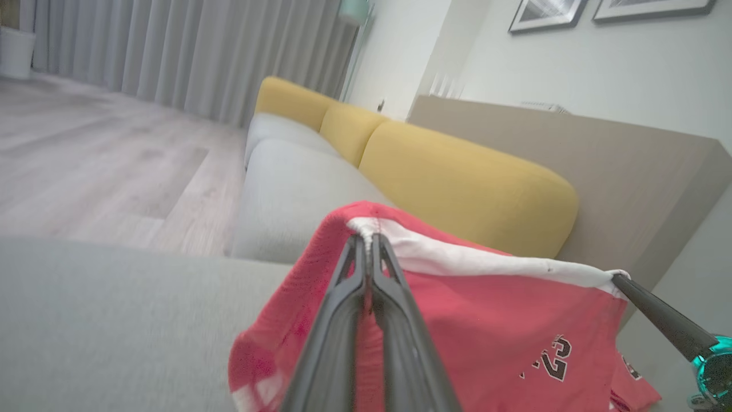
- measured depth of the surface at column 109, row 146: 1.515 m
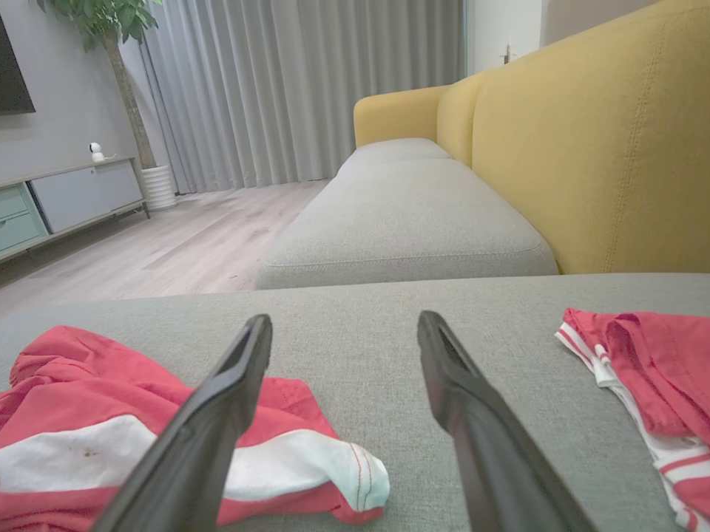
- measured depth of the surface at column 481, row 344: 0.299 m
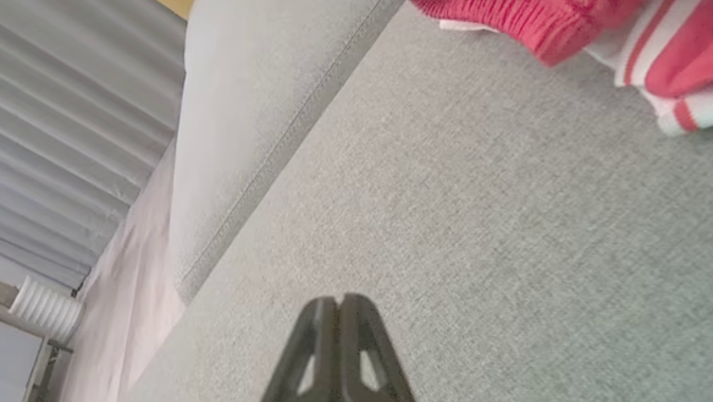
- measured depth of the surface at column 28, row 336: 2.968 m
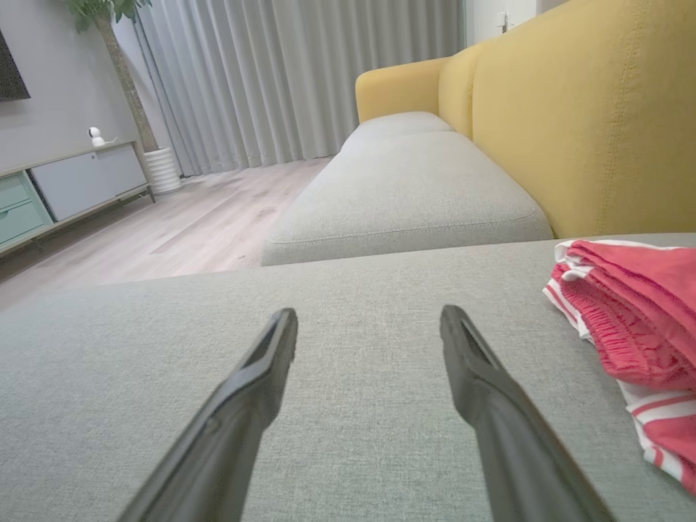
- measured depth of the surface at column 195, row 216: 2.385 m
